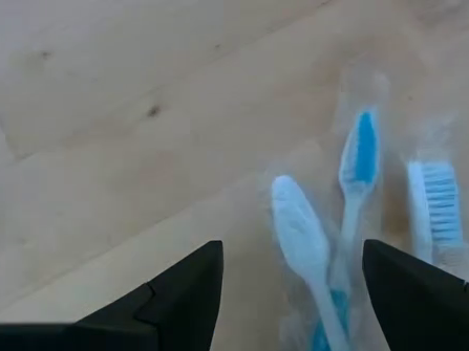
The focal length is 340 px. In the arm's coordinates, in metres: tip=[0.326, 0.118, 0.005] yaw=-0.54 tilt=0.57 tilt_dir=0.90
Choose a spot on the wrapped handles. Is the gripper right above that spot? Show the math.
Wrapped handles: pixel (318, 281)
Where the gripper would land: (288, 251)
Gap right in the picture ≈ 0.009 m
Gap up in the picture ≈ -0.010 m
Picture right, in the arm's axes = (cos(yaw), sin(yaw)) = (cos(-0.54), sin(-0.54)) = (0.858, -0.514)
Picture up, in the arm's axes = (-sin(yaw), cos(yaw)) = (0.514, 0.858)
Move = gap right × picture right + gap up × picture up = 0.009 × (0.858, -0.514) + (-0.010) × (0.514, 0.858) = (0.003, -0.013) m
Target = tip + move = (0.326, 0.118) + (0.003, -0.013) = (0.329, 0.105) m
Distance to move = √(0.003² + (-0.013)²) = 0.013 m
Lined up (within 0.02 m)? 0.013 < 0.02, so yes
